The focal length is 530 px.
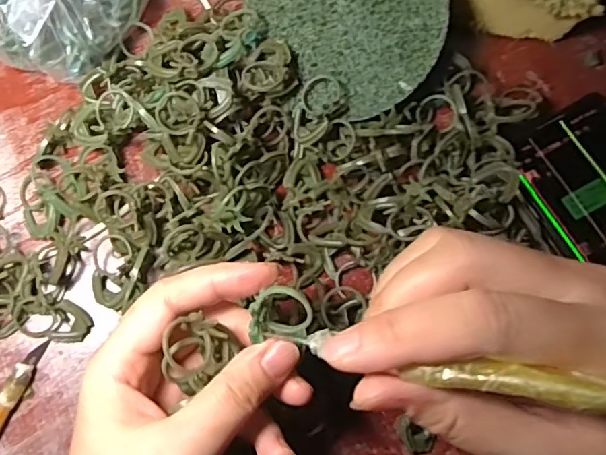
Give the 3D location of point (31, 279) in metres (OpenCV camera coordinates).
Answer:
(-0.147, 0.028, 0.265)

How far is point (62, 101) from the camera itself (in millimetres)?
306

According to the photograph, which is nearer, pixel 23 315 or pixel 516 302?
pixel 516 302

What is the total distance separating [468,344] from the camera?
168 mm

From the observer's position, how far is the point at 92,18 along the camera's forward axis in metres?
0.283

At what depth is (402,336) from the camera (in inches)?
6.72

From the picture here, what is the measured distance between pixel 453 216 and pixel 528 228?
58mm

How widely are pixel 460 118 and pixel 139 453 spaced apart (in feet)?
0.797

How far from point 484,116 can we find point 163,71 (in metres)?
0.182

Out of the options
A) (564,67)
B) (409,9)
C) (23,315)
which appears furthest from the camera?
(564,67)

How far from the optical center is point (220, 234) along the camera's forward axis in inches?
10.86

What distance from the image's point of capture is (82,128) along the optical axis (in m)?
0.278

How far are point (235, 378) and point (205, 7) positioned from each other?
0.243 meters

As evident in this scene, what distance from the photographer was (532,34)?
365mm

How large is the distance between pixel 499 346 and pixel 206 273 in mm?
109

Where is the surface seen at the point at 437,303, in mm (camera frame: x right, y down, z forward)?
(38, 23, 171)

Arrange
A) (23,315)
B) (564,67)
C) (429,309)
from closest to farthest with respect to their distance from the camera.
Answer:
(429,309)
(23,315)
(564,67)

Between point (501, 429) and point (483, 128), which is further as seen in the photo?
point (483, 128)

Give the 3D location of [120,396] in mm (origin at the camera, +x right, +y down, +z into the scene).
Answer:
(-72, 66, 198)

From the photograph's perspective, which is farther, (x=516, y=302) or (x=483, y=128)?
(x=483, y=128)

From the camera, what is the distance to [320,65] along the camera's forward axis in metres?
0.311

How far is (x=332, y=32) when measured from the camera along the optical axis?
1.014ft

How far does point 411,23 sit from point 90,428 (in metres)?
0.260
